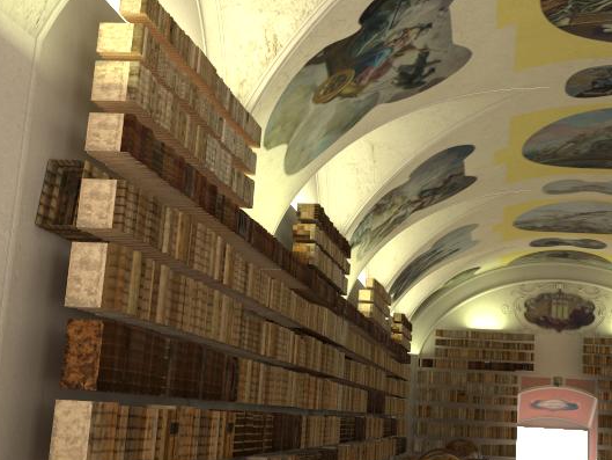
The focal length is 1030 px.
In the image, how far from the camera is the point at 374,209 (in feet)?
65.0

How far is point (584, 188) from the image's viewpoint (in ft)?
80.8

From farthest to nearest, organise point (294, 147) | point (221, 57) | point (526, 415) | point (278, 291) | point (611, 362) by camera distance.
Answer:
point (526, 415)
point (611, 362)
point (294, 147)
point (278, 291)
point (221, 57)

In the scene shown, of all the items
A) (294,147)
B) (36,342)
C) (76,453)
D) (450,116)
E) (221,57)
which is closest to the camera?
(76,453)

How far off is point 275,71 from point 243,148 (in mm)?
1303

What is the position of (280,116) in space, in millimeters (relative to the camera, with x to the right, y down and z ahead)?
(-308, -1392, 12584)

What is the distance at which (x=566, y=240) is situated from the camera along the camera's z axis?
104 feet

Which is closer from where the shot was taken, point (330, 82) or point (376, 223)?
point (330, 82)

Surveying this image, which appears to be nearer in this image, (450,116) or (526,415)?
(450,116)

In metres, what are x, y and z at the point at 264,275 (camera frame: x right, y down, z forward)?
(-0.48, 0.52, 11.96)

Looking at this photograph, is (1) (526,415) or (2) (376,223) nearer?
(2) (376,223)

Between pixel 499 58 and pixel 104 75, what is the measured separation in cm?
885

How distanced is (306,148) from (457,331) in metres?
22.2

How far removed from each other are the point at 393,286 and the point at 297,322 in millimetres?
13993

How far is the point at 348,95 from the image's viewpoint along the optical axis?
13.8m

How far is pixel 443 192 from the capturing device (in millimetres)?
22252

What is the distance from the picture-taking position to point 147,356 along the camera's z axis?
8.00m

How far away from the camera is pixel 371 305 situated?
899 inches

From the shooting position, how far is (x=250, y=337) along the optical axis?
11415 millimetres

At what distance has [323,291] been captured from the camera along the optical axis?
1620 cm

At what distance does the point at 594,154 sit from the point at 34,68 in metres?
16.5

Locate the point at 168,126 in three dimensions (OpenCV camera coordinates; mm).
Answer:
(-1095, -825, 8262)

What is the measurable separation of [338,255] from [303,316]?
126 inches
